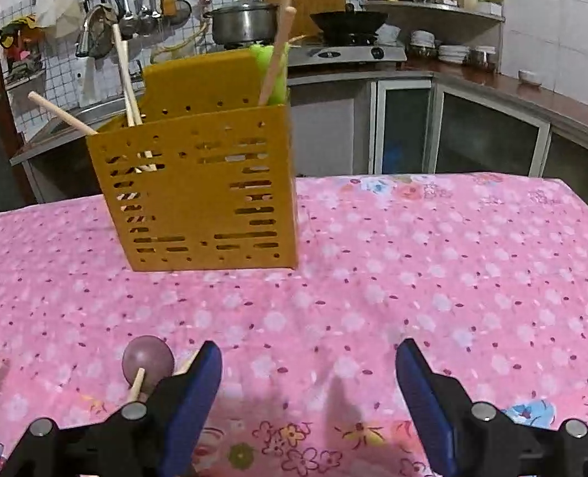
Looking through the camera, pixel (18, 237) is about 349 mm away.
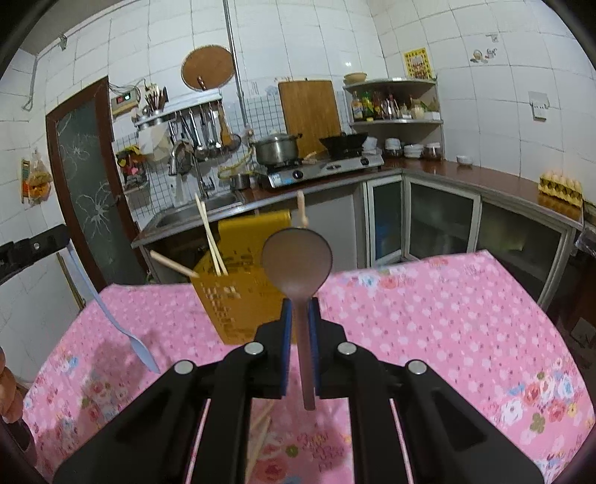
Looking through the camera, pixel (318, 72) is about 1355 mm away.
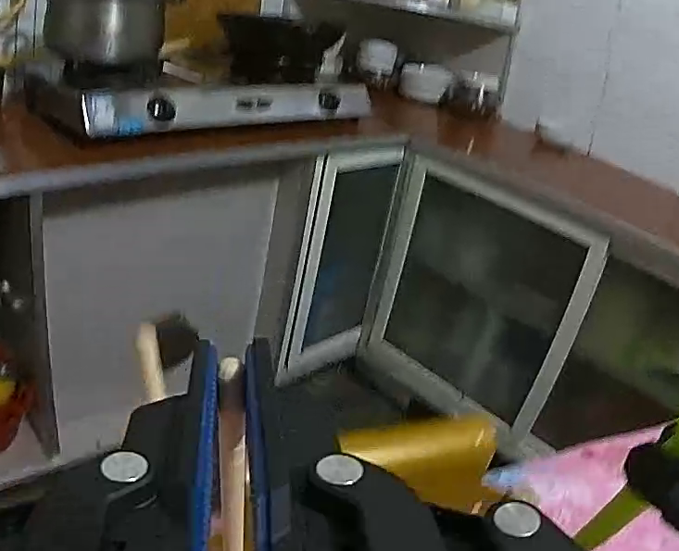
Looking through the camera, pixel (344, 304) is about 1487 mm away.
